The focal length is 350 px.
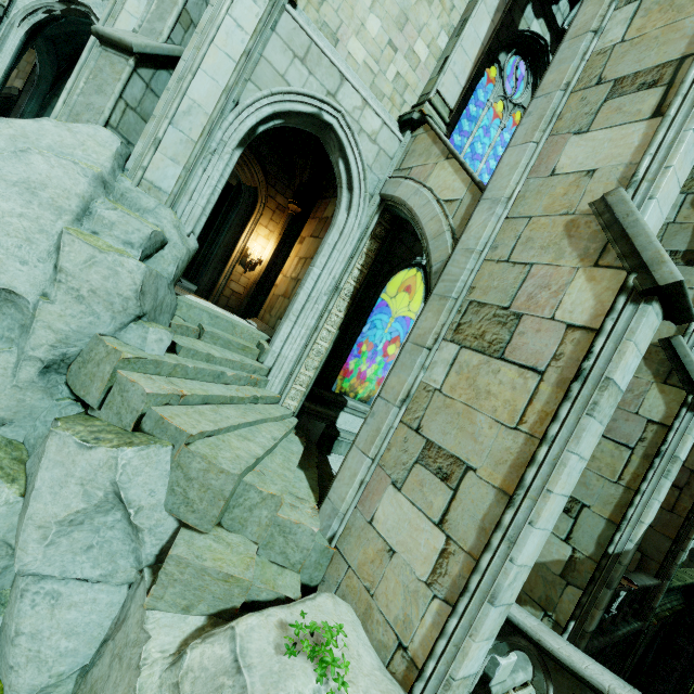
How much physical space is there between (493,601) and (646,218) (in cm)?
437

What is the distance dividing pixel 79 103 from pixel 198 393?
193 inches

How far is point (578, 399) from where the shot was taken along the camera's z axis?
11.5ft

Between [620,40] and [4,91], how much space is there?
69.3ft

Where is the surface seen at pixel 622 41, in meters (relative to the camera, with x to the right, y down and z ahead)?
(3.74, -4.14, 4.71)

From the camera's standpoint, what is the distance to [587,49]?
5020mm

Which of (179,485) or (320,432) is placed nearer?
(179,485)

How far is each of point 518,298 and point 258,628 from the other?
476 cm

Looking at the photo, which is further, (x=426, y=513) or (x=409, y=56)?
(x=409, y=56)

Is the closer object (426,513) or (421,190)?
(426,513)

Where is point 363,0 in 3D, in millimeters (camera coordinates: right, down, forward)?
(343, -7071, 7082)

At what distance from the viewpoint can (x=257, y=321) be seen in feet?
39.5

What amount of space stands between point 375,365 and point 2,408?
9594 mm

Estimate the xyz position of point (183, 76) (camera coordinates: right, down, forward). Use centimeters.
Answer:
(-260, -431, 553)

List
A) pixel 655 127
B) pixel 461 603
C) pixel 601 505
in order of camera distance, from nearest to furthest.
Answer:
pixel 461 603, pixel 655 127, pixel 601 505

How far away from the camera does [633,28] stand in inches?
183

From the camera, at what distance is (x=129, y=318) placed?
203 inches

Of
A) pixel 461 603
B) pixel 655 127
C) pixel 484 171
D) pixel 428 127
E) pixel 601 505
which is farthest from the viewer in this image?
pixel 484 171

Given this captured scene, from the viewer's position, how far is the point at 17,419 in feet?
15.9

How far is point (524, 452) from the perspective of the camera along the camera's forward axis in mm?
3680

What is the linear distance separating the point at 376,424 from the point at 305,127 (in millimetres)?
6088

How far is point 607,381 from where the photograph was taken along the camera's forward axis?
3479mm

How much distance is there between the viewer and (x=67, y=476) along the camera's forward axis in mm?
3945
